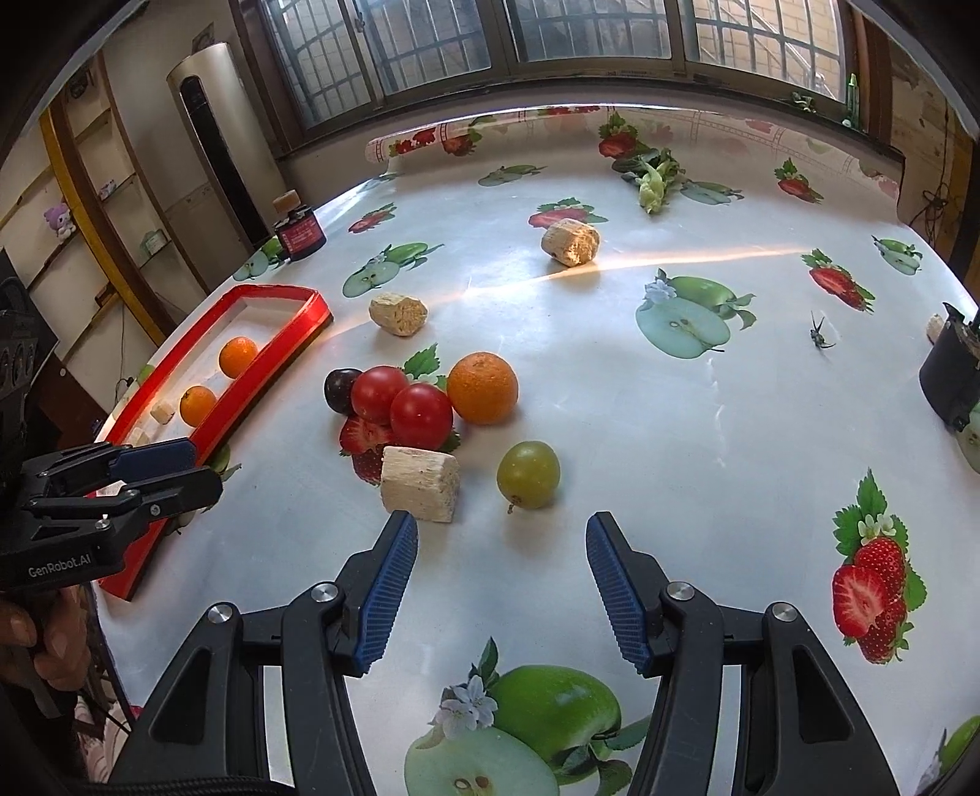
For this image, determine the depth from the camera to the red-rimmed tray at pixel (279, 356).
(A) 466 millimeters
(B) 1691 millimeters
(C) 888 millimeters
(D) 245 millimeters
(D)
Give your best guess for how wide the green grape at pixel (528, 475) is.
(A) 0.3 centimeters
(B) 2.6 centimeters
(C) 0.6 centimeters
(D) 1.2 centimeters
(B)
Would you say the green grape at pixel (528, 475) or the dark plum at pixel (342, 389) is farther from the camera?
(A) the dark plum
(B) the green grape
(A)
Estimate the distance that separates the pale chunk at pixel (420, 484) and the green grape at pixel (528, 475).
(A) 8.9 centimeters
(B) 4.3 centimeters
(B)
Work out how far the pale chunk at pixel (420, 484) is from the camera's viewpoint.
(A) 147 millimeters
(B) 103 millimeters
(A)
